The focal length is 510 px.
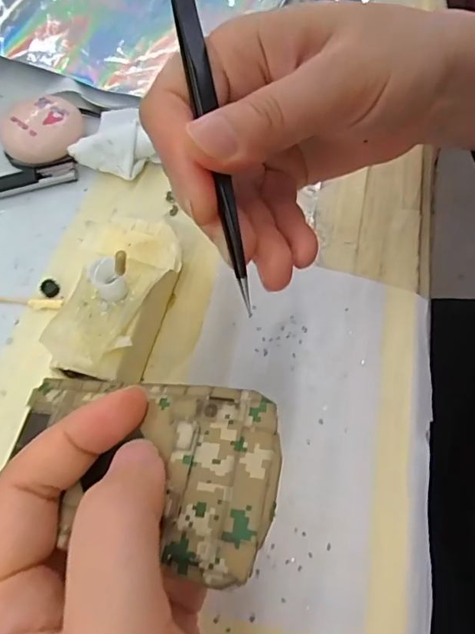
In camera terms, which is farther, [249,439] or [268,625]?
[268,625]

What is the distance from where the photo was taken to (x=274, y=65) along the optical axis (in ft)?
0.531

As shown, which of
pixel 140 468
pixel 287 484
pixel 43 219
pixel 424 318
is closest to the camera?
pixel 140 468

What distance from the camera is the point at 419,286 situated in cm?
25.7

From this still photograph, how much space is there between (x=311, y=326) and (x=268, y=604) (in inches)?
4.50

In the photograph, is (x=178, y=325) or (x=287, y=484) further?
(x=178, y=325)

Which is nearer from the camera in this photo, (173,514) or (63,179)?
(173,514)

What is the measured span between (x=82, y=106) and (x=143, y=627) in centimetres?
29.9

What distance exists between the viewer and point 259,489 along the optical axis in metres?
0.139

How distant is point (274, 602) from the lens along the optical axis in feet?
0.660

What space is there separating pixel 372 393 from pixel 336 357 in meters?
0.022

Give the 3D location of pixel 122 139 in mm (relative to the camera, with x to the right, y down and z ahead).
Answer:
(-66, -103, 282)

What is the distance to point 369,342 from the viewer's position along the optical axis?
0.800 feet

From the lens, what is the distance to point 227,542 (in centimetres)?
13.6

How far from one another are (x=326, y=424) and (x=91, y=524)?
131 mm

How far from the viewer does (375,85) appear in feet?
0.496

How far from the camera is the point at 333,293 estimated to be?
25.4 centimetres

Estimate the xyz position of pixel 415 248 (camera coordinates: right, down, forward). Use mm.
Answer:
(95, -37, 268)

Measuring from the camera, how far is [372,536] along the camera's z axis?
21.2cm

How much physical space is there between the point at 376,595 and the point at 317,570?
0.023m

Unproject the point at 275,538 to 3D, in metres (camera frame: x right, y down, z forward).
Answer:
(0.015, 0.086, 0.211)

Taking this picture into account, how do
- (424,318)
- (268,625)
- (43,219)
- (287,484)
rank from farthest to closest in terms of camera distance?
1. (43,219)
2. (424,318)
3. (287,484)
4. (268,625)

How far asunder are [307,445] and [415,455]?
46 millimetres
